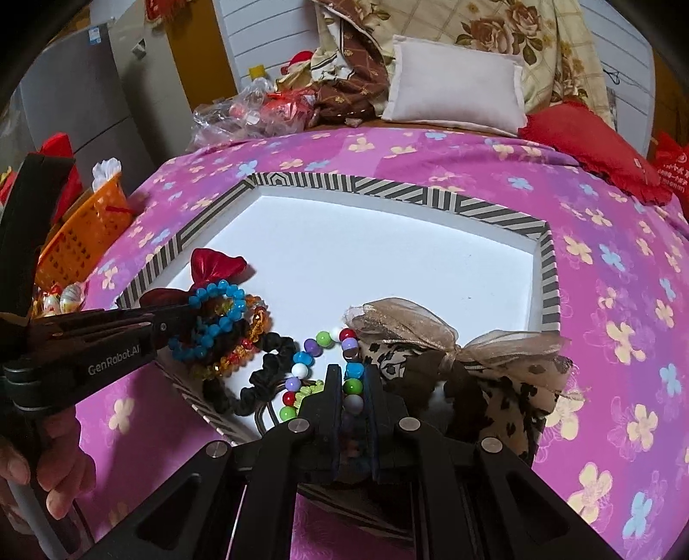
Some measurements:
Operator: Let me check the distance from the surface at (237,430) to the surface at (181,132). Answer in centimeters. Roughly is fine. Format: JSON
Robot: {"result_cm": 164}
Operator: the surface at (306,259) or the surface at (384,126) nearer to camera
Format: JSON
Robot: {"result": "surface at (306,259)"}
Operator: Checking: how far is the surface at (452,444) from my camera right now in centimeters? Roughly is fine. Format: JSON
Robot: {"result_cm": 7}
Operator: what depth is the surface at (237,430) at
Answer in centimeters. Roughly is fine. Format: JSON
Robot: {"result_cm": 13}
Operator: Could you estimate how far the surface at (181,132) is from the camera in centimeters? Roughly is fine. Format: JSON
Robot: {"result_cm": 104}
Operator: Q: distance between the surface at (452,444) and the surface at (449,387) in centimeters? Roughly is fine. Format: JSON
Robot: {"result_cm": 5}
